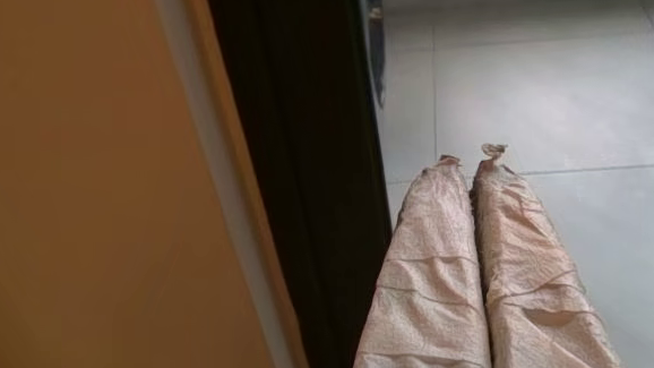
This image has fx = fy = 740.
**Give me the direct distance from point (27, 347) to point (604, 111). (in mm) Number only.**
1395

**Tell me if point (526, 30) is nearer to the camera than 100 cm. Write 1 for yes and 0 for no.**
0

